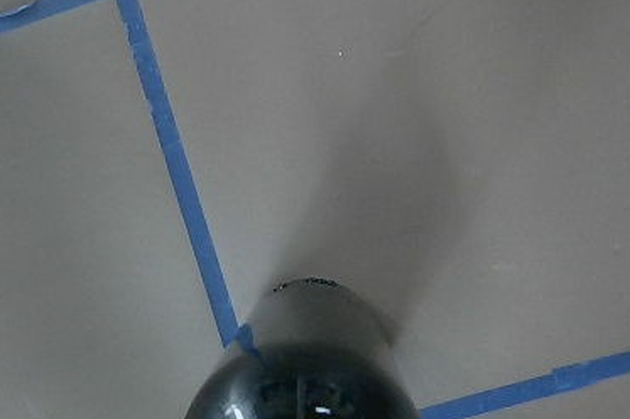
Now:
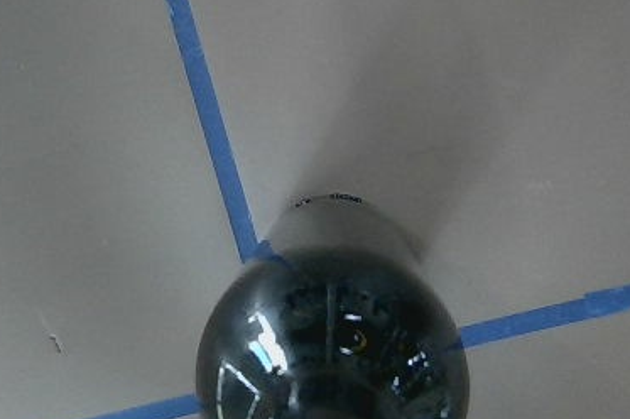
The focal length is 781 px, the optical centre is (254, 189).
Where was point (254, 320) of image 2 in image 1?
[230, 412]
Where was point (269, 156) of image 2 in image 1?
[247, 242]
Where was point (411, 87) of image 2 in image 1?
[379, 175]
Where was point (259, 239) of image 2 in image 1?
[239, 322]
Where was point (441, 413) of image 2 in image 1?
out of view
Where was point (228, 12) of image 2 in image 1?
[206, 108]
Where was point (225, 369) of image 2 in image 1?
out of view
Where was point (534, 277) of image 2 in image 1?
[504, 354]
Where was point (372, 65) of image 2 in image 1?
[342, 155]
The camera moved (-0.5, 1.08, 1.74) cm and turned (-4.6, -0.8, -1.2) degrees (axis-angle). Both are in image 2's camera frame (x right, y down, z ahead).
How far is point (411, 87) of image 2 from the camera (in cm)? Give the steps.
Match in image 1: (379, 175)
Lens distortion: small
Corrected for the turn = (379, 175) rotated by (4.6, 0.8, 1.2) degrees = (392, 115)
Parallax in y = 115 - 87 = 28 px
Pixels from centre = 115 - 189 = -74 px
Depth = (focal length · move down - pixels from centre · move ahead) / parallax = (781 · 1.08 - (-74) · 1.74) / 28 = (843.48 - (-128.76)) / 28 = 972.24 / 28 = 34.7 cm
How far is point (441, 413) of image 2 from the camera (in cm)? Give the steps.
Match in image 1: out of view, so can't triangulate
Estimated depth ≈ 20.0 cm
